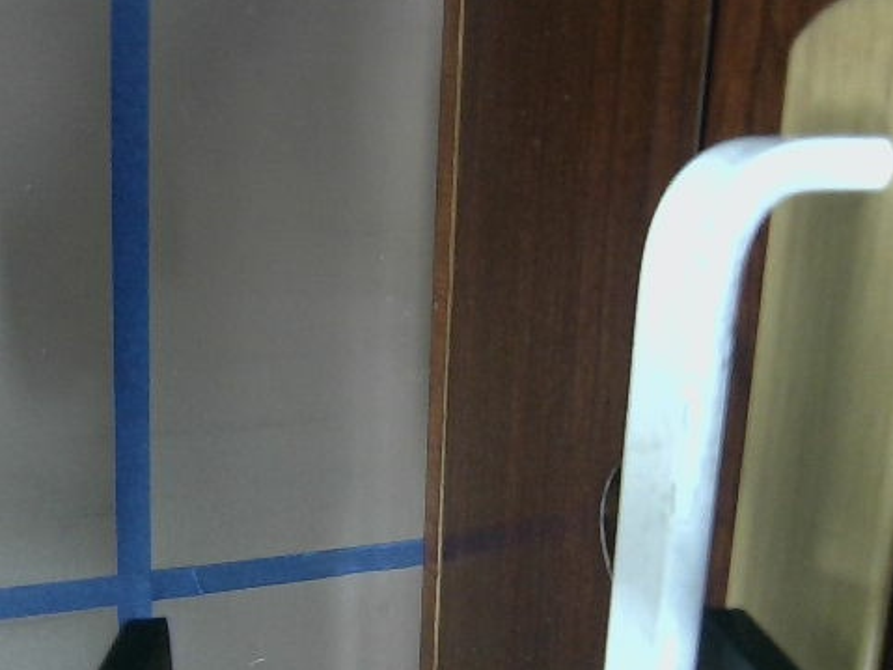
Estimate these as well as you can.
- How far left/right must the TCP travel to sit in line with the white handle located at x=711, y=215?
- I'd say 34mm to the right.
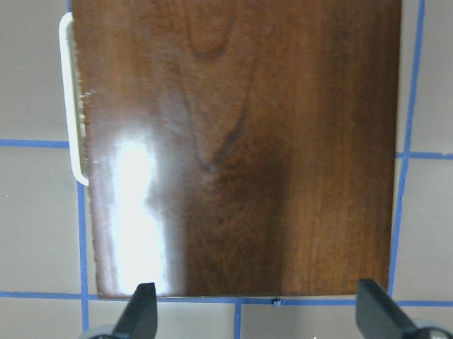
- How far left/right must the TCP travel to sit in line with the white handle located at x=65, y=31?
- I'd say 165mm to the left.
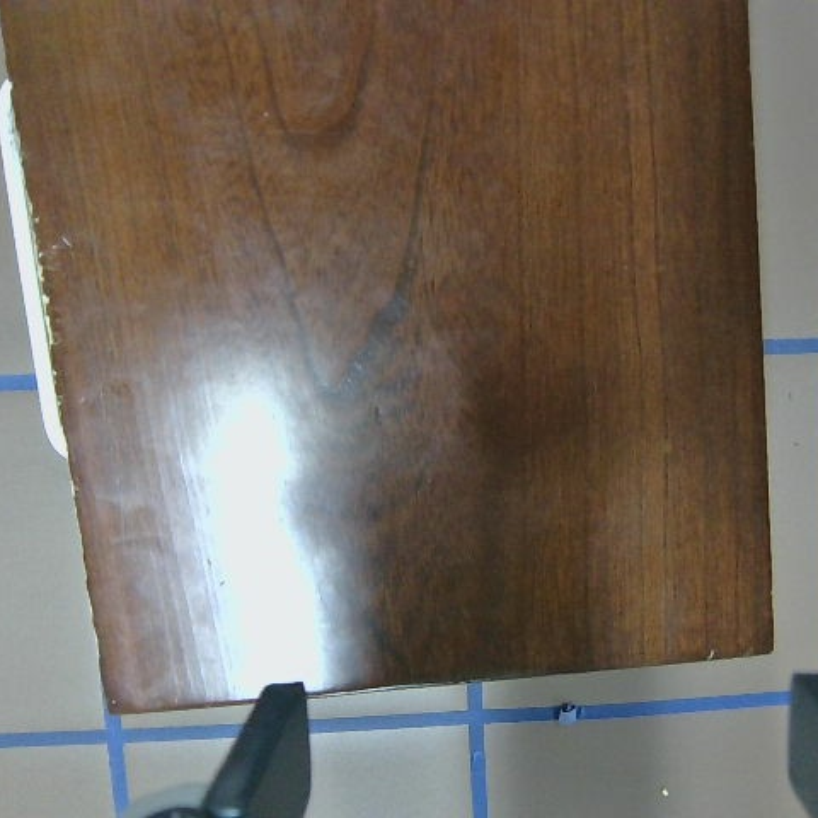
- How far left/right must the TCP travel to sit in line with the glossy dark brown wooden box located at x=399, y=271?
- I'd say 43mm to the left.
